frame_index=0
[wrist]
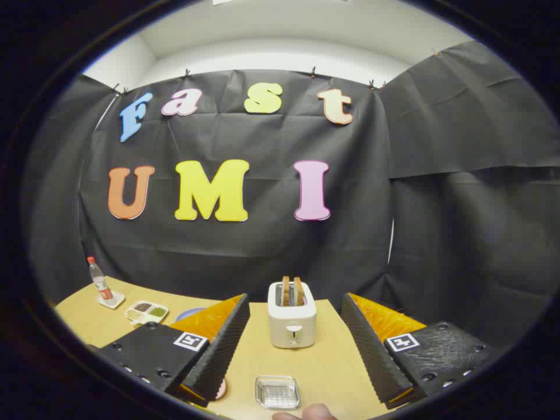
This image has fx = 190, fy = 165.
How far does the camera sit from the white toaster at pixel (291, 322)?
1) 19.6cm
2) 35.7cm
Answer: 2) 35.7cm
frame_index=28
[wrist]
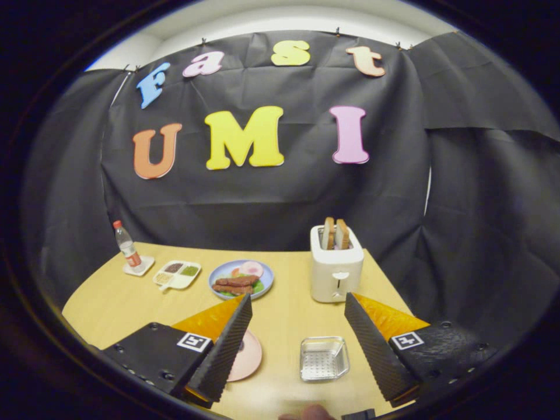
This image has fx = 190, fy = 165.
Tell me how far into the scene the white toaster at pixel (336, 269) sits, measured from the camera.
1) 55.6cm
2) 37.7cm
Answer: 2) 37.7cm
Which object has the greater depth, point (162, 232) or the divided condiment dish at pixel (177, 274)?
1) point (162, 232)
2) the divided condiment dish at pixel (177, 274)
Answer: 1) point (162, 232)
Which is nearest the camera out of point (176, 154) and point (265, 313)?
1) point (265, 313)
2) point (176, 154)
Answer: 1) point (265, 313)
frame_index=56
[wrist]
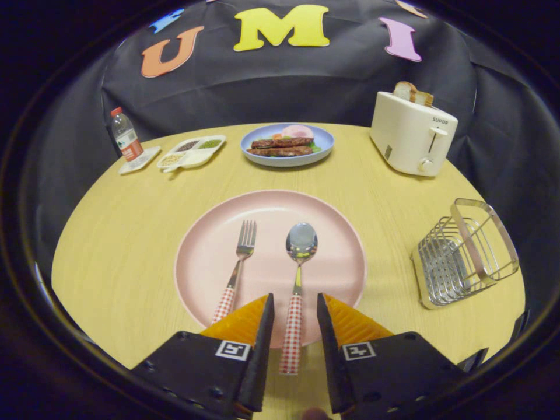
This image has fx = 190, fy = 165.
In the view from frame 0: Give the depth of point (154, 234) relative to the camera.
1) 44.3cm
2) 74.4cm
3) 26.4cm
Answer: 2) 74.4cm
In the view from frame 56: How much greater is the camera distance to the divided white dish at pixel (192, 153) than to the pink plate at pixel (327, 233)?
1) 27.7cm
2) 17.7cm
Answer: 2) 17.7cm
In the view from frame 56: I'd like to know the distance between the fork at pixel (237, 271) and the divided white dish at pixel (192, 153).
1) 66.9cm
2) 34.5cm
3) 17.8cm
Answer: 2) 34.5cm
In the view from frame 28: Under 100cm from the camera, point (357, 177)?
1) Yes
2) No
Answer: 1) Yes
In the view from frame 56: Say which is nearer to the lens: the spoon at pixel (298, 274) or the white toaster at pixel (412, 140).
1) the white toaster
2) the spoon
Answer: 2) the spoon
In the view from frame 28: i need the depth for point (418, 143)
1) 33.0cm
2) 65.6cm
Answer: 2) 65.6cm
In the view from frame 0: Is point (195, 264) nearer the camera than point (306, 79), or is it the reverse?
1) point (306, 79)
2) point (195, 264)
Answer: 2) point (195, 264)
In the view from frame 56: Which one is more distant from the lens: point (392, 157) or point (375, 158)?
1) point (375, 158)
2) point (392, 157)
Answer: 1) point (375, 158)
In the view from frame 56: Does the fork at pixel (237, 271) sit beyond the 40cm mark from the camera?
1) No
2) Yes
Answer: 1) No
